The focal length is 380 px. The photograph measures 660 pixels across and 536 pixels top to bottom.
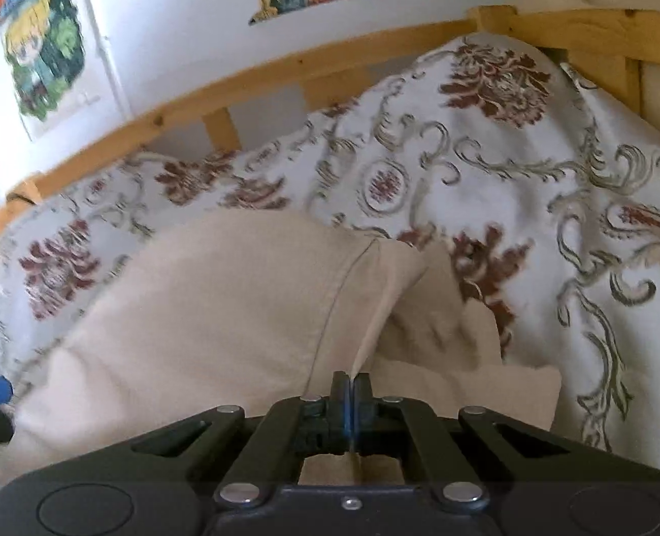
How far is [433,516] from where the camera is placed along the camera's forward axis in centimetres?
4.8

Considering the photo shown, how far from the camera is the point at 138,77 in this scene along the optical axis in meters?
0.642

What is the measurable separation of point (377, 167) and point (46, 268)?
1.746 feet

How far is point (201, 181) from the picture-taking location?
2.047 ft

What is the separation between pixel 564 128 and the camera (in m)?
0.316

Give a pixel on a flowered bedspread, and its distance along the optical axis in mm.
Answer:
(576, 206), 219 mm

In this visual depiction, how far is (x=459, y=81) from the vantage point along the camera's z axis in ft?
1.353

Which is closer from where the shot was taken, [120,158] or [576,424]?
[576,424]

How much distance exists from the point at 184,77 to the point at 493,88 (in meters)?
0.573

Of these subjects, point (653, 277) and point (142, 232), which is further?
point (142, 232)

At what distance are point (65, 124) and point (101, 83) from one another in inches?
5.47

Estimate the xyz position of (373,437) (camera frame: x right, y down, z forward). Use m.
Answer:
(0.011, 0.043, 0.089)

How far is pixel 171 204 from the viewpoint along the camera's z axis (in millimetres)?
611

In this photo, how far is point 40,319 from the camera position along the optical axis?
444 mm

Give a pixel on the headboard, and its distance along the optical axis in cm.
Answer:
[257, 79], 60.1 cm

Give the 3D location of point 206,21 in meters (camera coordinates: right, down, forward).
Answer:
(-0.243, -0.479, 0.592)

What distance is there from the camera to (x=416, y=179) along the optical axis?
0.378m

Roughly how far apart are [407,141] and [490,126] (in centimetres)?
9.9
